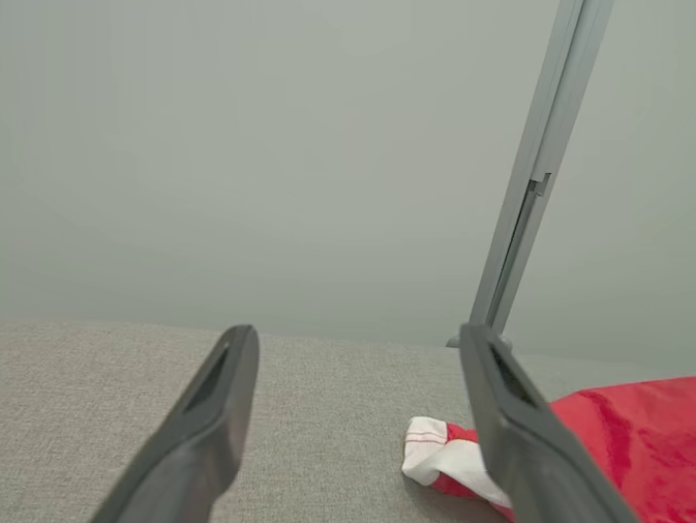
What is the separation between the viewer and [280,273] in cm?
72.4

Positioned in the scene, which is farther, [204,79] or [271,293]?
[271,293]

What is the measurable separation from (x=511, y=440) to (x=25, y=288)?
77.4cm

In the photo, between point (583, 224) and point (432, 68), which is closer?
point (432, 68)

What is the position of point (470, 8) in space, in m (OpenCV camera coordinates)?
(0.151, -0.304, 0.624)

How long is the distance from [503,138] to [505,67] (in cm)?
8.7

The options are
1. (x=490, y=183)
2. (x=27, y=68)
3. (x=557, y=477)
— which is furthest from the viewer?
(x=490, y=183)

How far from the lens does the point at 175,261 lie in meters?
0.703

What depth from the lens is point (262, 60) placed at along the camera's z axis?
2.046 feet

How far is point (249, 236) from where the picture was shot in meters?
0.701

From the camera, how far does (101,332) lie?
1.362 feet

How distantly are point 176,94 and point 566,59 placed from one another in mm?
493

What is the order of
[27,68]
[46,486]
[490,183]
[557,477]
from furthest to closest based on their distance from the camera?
[490,183] → [27,68] → [46,486] → [557,477]

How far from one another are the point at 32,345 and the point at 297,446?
22.8 centimetres

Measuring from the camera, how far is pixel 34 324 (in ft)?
1.378

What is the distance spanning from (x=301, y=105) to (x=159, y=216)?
0.768 feet

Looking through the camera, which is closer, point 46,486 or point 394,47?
point 46,486

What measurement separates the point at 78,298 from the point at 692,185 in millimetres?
902

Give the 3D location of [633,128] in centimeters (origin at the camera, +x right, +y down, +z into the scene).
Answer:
(40.4, -18.7, 70.0)

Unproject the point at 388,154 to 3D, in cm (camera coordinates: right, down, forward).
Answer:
(5.8, -14.0, 67.8)

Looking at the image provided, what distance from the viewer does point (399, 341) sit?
2.569ft

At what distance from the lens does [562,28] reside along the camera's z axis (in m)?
0.645

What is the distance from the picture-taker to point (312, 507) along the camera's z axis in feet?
0.833
